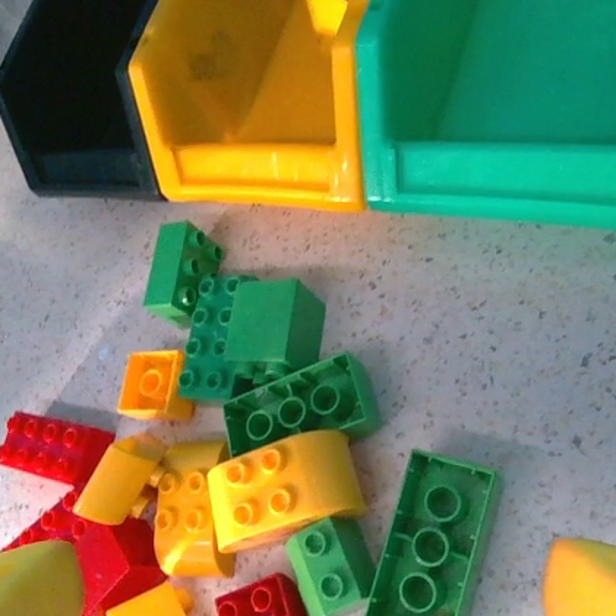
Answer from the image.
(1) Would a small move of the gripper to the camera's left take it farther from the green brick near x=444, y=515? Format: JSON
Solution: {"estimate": "yes"}
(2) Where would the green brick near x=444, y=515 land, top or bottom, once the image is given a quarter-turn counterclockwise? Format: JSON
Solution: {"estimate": "top"}
